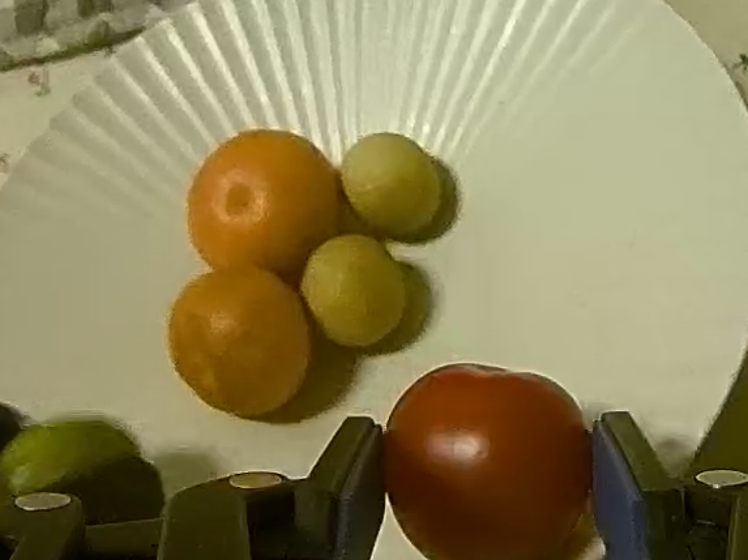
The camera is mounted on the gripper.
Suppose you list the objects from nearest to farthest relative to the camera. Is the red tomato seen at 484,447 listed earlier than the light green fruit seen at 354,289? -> yes
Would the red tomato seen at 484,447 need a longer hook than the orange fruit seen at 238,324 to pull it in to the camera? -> no
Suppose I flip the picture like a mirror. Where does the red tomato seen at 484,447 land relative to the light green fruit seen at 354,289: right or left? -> left
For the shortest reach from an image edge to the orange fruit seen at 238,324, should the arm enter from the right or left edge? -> left
